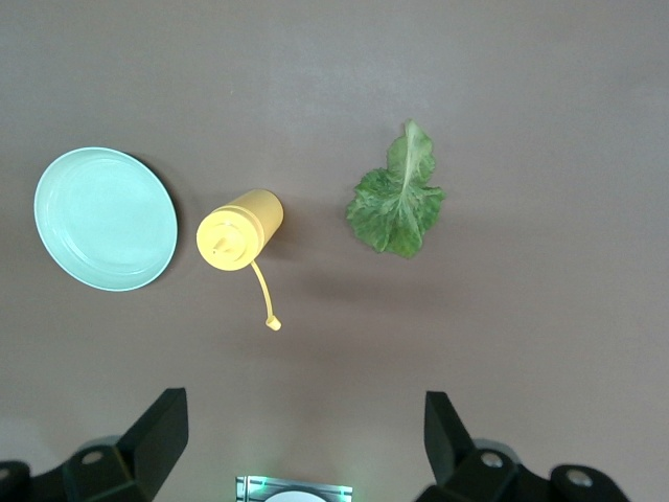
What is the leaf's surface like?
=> It is crinkled, with pale veins branching from a light central rib.
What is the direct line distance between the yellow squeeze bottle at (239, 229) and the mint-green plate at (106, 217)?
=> ~29cm
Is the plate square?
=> No, the plate is round.
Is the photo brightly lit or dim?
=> The lighting is soft and moderate, with faint shadows beside the objects.
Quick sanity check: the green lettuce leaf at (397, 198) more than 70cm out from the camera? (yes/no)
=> no
